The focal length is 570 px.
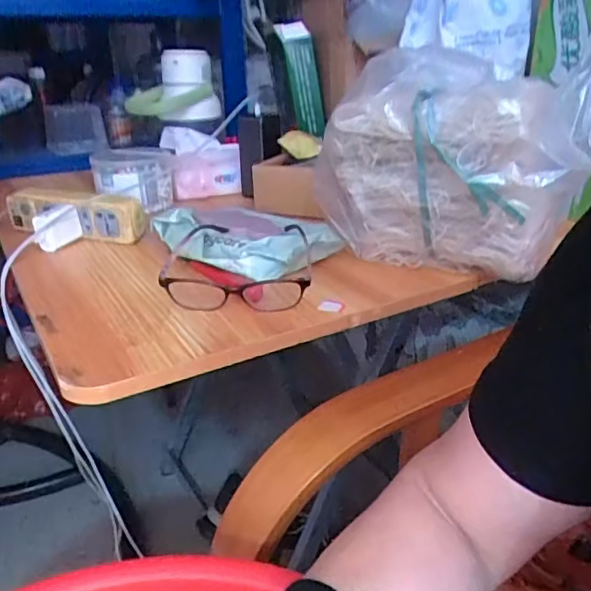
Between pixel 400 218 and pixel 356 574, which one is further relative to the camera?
pixel 400 218

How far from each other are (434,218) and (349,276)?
107 mm

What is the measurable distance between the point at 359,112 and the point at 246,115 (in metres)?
0.363

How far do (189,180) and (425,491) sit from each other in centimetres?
66.7

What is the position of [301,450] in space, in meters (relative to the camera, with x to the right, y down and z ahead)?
(0.006, 0.150, 0.550)

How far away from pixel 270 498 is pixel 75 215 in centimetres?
42.5

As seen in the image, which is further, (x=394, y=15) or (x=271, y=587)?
(x=394, y=15)

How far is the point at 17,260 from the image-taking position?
674 millimetres

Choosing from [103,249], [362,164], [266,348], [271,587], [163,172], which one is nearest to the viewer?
[271,587]

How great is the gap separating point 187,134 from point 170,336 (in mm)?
569

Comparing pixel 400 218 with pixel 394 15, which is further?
pixel 394 15

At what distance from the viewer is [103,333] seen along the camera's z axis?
50.4 centimetres

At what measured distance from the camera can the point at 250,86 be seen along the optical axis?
166.8cm

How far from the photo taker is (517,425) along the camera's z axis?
312 mm

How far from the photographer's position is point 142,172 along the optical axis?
2.809ft

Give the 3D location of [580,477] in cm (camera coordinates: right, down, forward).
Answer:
(14.3, 9.1, 28.4)

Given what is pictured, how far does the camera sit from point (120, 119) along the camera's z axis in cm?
187.3

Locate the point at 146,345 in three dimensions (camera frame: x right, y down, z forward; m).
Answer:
(-0.126, 0.042, 0.479)

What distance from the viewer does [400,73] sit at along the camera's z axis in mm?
559

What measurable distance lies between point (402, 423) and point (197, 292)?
23.8 centimetres

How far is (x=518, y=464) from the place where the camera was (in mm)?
313

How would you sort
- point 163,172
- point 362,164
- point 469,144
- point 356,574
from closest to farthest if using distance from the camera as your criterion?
point 356,574
point 469,144
point 362,164
point 163,172

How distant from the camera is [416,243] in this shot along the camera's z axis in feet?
2.037
